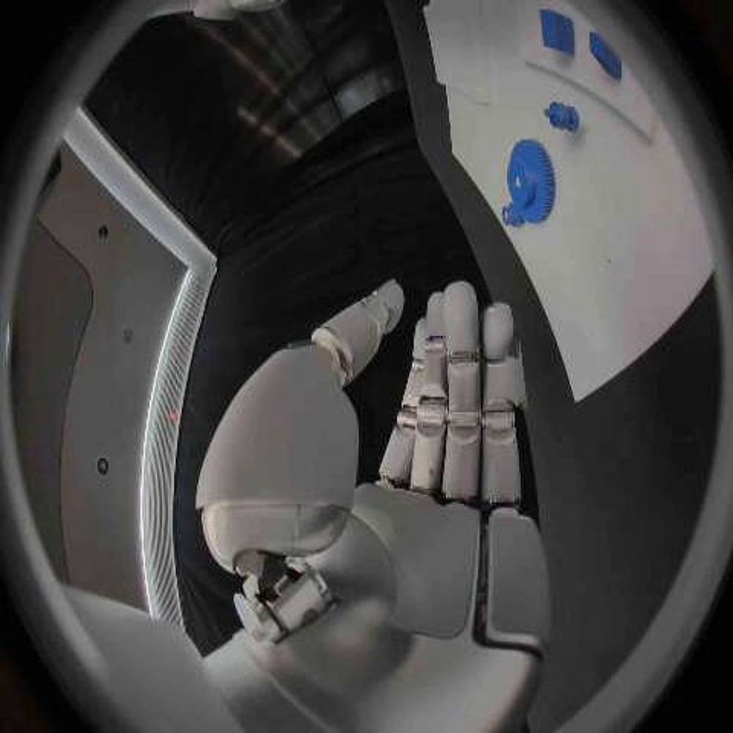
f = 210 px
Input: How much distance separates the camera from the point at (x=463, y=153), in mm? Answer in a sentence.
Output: The range from the camera to the point at (x=463, y=153) is 262mm.
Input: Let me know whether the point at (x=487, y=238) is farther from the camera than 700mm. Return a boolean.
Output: False
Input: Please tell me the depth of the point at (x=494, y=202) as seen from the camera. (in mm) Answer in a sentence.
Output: In camera coordinates, the point at (x=494, y=202) has a depth of 219mm.
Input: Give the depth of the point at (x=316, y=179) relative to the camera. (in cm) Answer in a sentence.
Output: In camera coordinates, the point at (x=316, y=179) has a depth of 120.6cm.
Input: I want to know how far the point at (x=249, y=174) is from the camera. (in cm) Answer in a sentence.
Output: From where the picture was taken, the point at (x=249, y=174) is about 102.7cm away.
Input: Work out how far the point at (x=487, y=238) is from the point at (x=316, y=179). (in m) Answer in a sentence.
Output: The distance separating the point at (x=487, y=238) and the point at (x=316, y=179) is roughly 1.398m.
